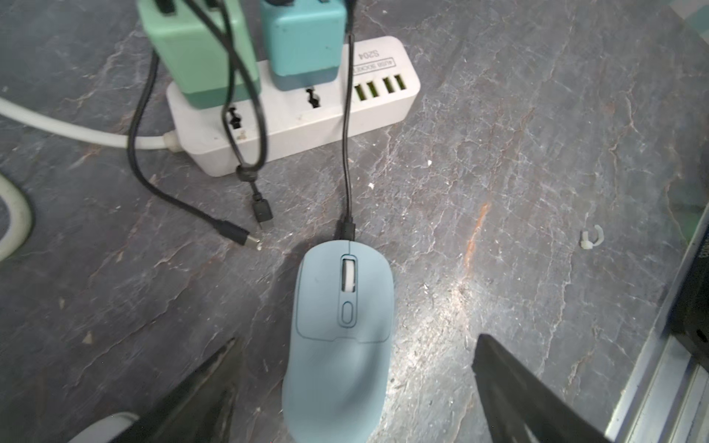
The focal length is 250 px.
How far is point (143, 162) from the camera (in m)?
0.159
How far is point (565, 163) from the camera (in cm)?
22.4
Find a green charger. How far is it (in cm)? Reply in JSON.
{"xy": [192, 50], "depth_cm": 11.0}
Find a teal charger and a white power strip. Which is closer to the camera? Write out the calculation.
Teal charger: pixel (303, 38), depth ≈ 12.4 cm
White power strip: pixel (292, 114), depth ≈ 15.2 cm
Comparison: 12.4 < 15.2
Closer: teal charger
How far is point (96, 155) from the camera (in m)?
0.154
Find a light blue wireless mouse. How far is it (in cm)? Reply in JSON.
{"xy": [341, 325], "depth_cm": 13.2}
